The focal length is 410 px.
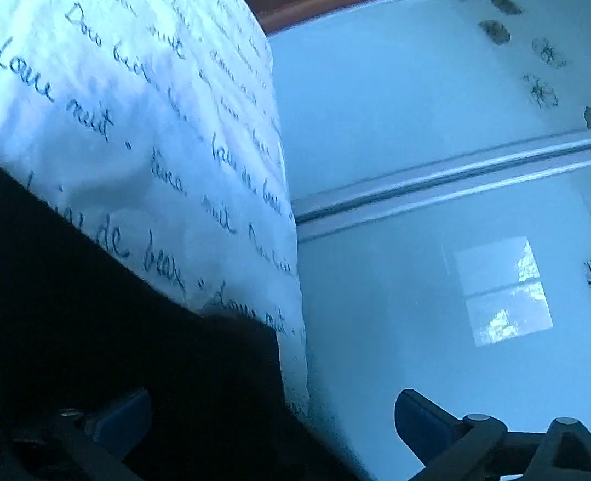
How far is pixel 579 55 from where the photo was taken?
2.722ft

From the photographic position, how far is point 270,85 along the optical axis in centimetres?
53.8

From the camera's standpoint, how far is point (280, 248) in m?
0.393

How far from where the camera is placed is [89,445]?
72mm

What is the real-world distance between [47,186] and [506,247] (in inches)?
29.97

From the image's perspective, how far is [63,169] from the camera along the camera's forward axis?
0.550 ft

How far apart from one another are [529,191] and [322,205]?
44.3 centimetres

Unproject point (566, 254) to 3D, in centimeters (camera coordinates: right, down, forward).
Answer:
(52.6, 0.7, 66.9)

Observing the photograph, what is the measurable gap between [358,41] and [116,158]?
3.630 ft

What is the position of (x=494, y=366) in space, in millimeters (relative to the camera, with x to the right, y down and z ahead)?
(357, 212, 640)

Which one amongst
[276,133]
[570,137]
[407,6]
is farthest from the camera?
[407,6]

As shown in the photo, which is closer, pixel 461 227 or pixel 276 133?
pixel 276 133

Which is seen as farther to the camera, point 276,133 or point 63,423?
point 276,133

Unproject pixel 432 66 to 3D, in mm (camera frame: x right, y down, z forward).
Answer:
(359, -468, 971)

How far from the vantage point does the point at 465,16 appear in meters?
1.025

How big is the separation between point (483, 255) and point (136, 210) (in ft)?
2.238

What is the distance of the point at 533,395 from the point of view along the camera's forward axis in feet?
1.950

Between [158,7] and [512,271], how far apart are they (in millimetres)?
704

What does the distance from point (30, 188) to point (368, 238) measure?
0.718 m

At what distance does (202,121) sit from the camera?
1.041ft

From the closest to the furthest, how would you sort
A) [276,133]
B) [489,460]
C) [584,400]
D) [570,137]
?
[489,460]
[276,133]
[584,400]
[570,137]

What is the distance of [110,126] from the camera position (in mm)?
208
